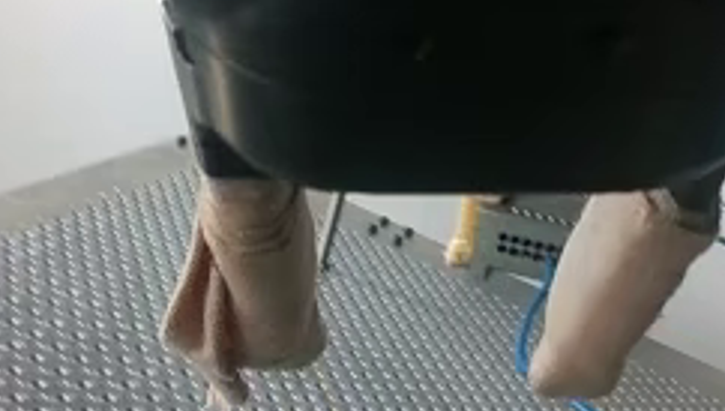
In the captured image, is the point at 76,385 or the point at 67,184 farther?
the point at 67,184

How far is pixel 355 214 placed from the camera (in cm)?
96.9

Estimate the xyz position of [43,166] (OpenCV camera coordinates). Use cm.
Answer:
(-61.7, -7.4, 179.9)

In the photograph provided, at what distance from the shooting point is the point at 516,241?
11.64 inches

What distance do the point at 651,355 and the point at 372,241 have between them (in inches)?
11.63

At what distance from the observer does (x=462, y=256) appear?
0.31 m

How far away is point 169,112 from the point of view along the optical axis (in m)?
1.63

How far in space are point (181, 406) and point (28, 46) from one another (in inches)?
50.54

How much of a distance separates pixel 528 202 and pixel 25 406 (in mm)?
405

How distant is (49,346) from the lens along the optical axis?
2.082 ft

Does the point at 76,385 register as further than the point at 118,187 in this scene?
No

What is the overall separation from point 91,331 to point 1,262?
10.6cm

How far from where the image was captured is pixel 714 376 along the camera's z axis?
855 millimetres

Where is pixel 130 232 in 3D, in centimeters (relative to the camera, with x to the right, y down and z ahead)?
(-20.3, 2.4, 80.5)

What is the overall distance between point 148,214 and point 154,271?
101mm

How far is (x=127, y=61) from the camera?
163.7 cm

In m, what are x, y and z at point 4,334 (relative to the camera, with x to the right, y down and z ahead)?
(-0.247, 0.089, 0.633)

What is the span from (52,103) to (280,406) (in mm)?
1261

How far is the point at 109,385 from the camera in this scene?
613mm

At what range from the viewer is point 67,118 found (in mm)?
1736
